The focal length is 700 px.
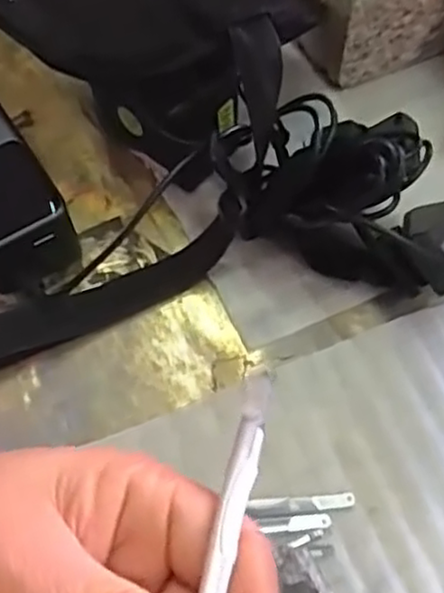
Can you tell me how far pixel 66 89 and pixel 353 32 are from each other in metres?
0.190

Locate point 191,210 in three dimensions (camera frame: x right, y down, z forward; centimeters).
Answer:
(-1.8, -5.2, 41.6)

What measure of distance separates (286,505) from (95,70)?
9.44 inches

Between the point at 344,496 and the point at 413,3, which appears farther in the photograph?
the point at 413,3

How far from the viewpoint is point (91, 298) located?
0.386 m

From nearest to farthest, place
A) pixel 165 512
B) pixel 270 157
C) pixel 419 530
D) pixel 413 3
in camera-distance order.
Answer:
pixel 165 512 → pixel 419 530 → pixel 270 157 → pixel 413 3

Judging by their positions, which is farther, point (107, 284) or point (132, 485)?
point (107, 284)

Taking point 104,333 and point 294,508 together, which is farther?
point 104,333

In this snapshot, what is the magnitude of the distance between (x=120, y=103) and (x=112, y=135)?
0.027 metres

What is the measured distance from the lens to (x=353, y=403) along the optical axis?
0.356 m

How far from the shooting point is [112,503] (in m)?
0.184

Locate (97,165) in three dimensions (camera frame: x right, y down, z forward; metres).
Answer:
(-0.077, -0.081, 0.434)

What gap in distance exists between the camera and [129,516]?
18.2 cm

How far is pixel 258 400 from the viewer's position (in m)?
0.359

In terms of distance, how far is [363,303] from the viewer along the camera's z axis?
0.387m

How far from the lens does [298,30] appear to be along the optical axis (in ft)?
1.244

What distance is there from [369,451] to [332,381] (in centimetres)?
4.0

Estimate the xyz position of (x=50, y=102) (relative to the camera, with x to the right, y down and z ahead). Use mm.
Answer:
(-112, -127, 460)

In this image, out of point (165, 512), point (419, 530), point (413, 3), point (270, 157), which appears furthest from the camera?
point (413, 3)

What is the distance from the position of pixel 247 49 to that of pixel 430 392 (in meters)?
0.195

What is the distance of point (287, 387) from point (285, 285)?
6.0 cm

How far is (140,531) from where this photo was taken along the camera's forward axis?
0.182 m

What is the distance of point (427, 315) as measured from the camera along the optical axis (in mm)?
371
